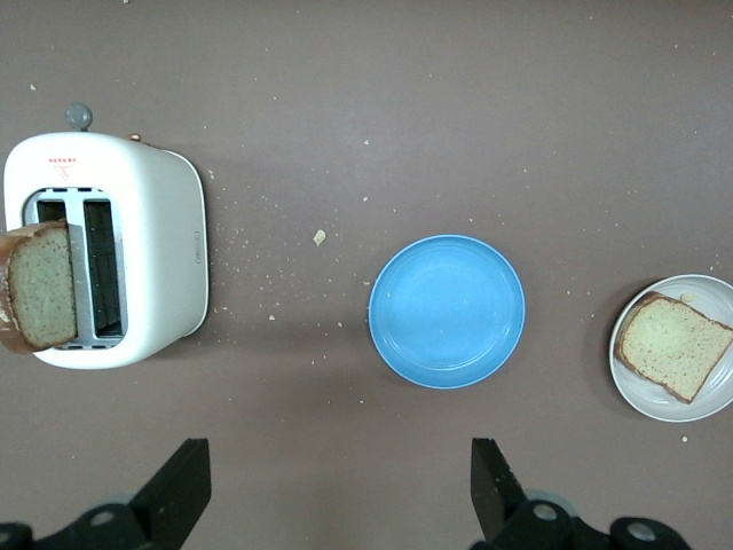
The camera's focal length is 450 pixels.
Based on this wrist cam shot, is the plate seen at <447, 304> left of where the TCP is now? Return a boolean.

false

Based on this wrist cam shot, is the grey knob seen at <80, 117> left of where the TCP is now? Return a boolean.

true

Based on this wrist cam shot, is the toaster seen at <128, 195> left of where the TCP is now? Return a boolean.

true

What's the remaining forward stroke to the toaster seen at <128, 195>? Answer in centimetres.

about 24.6 cm

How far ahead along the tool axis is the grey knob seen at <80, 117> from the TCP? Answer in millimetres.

about 261 mm

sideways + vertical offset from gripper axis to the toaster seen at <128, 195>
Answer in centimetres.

left: 20.9 cm, up: 11.8 cm

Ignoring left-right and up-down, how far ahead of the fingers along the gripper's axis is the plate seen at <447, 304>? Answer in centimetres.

about 41.5 cm

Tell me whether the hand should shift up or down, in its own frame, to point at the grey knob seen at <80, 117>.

up

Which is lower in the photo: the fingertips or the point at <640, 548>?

the point at <640, 548>

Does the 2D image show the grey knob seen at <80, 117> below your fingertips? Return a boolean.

false

